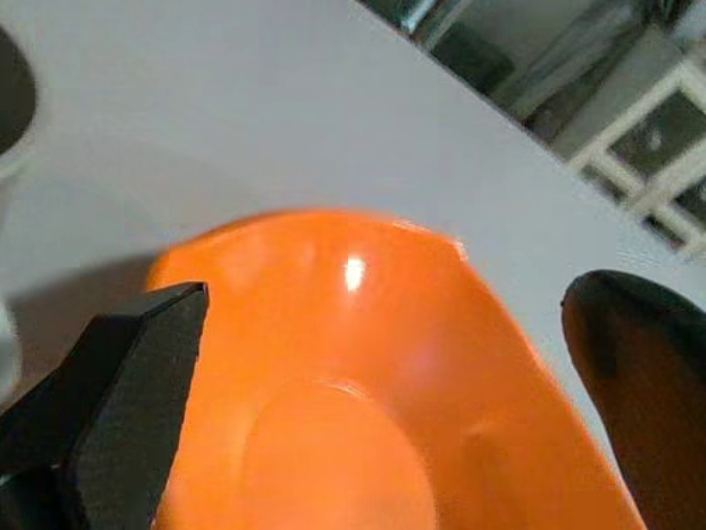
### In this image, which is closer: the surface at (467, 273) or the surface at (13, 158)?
Comparing how far the surface at (467, 273) and the surface at (13, 158) are from the camera, the nearer is the surface at (13, 158).

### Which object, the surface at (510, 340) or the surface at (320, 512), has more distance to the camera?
In this photo, of the surface at (510, 340) and the surface at (320, 512), the more distant one is the surface at (510, 340).

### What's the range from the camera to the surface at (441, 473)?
Seen from the camera, the surface at (441, 473) lies at a depth of 23.0 cm.

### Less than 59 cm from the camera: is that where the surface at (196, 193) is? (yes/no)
yes

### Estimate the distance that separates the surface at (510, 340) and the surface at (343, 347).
The straight-line distance between the surface at (510, 340) and the surface at (343, 347) is 6.9 cm.

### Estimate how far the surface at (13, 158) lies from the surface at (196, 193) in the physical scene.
The distance from the surface at (196, 193) to the surface at (13, 158) is 13.1 cm.

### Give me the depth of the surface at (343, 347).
In this image, the depth of the surface at (343, 347) is roughly 23.1 cm.

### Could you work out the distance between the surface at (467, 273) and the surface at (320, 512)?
The 3D distance between the surface at (467, 273) and the surface at (320, 512) comes to 11.0 cm.

